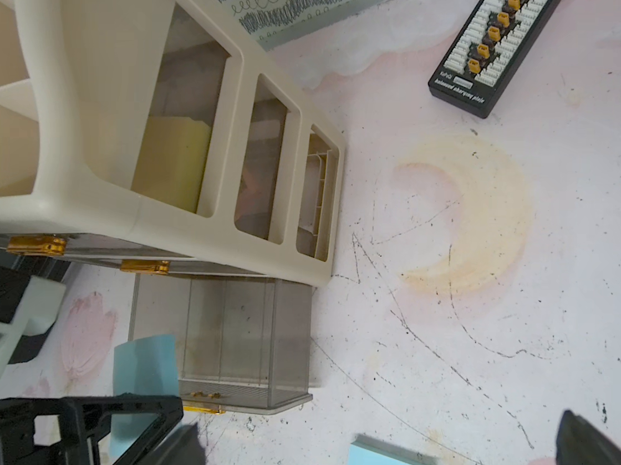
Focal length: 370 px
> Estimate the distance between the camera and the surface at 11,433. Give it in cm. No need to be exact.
22
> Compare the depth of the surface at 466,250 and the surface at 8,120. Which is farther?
surface at 466,250
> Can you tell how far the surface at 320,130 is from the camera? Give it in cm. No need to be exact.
37
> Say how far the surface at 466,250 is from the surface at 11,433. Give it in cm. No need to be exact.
32
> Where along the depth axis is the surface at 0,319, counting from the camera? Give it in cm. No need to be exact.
25
